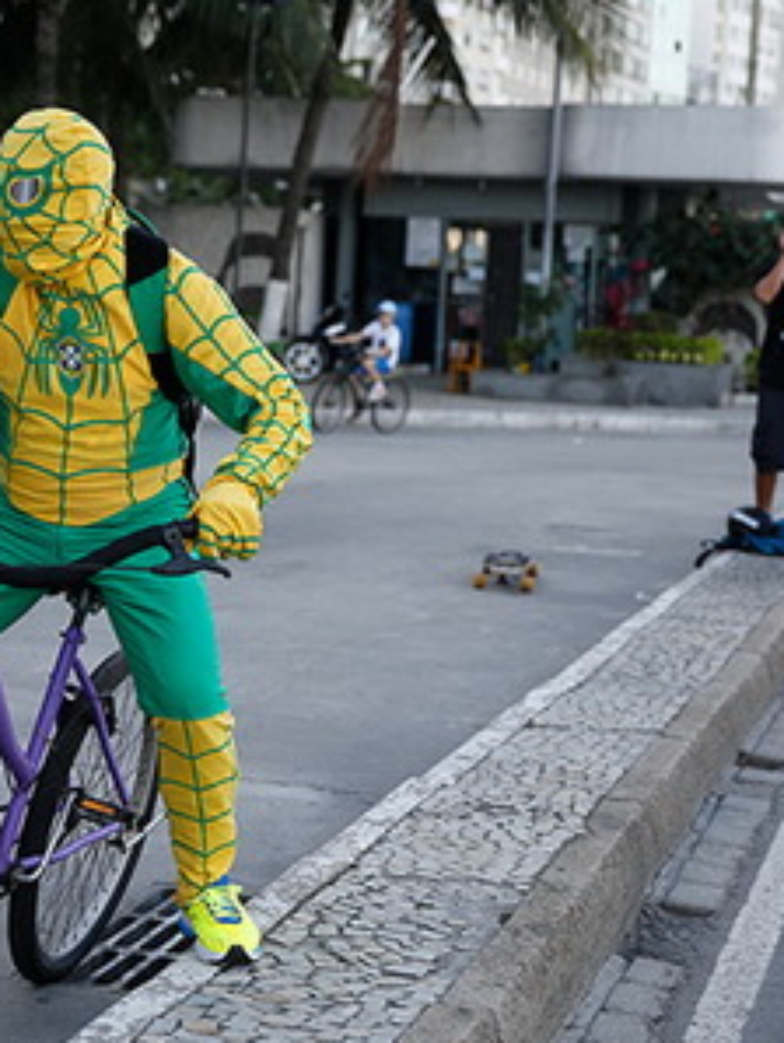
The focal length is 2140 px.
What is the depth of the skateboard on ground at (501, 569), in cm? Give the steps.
Edges: (476, 571), (539, 576)
True span: about 33.5 cm
Span in the image = sqrt((539 - 476)^2 + (576 - 571)^2) = 63 px
Distance = focal length * true span / span in the image = 2140 * 33.5 / 63 = 1137.9 cm
